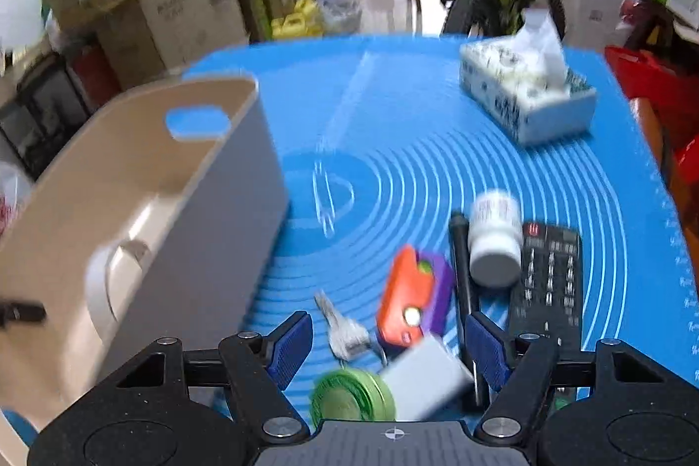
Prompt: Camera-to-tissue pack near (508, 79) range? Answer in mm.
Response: 318

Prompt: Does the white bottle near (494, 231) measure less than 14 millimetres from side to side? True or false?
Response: False.

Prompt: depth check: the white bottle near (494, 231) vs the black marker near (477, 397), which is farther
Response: white bottle

